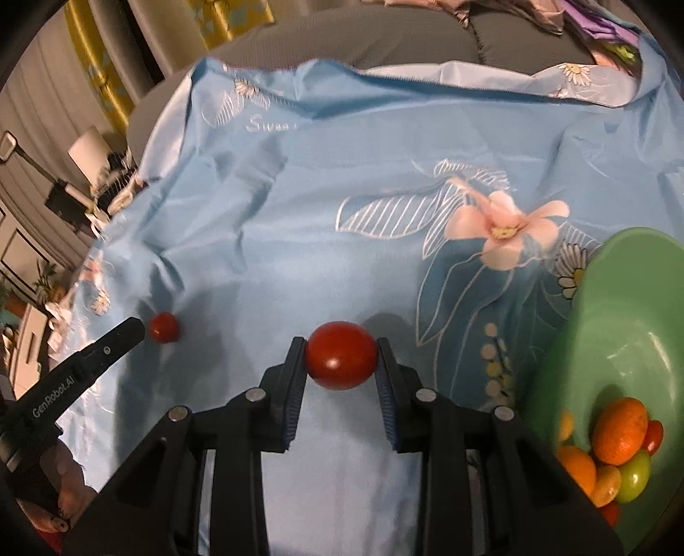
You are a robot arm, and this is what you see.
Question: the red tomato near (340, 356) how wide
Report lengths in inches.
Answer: My estimate is 1.2 inches.

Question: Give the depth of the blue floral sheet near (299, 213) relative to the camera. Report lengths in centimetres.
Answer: 19.8 centimetres or so.

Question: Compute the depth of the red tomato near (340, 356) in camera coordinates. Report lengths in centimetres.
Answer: About 10.2 centimetres from the camera.

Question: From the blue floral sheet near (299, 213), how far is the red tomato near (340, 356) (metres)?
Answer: My estimate is 0.130 metres.

